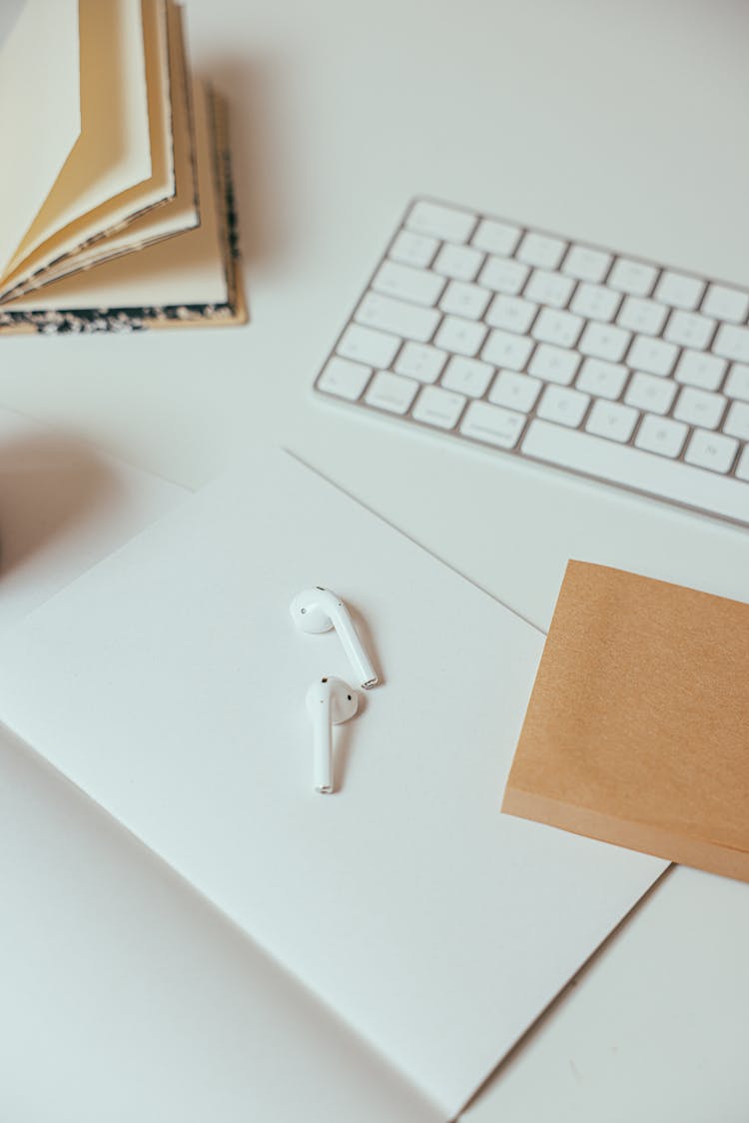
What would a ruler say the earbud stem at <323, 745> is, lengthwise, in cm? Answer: 3 centimetres.
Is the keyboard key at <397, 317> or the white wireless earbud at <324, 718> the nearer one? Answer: The white wireless earbud.
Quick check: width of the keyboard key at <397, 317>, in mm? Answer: 31 millimetres.
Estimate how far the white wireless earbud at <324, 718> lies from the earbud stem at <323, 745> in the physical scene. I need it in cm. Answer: 1 centimetre.
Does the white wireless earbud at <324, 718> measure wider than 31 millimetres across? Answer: No.
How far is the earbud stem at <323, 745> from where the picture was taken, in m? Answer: 0.47 metres.
